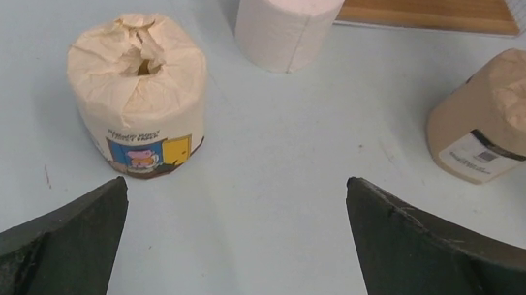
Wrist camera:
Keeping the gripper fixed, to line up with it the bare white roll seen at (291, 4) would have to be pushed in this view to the left.
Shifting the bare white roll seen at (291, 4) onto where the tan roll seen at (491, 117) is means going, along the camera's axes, 18.9cm right, 11.5cm down and 2.3cm back.
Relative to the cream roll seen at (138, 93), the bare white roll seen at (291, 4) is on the right in the image.
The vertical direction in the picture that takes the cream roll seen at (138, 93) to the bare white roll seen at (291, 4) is up.
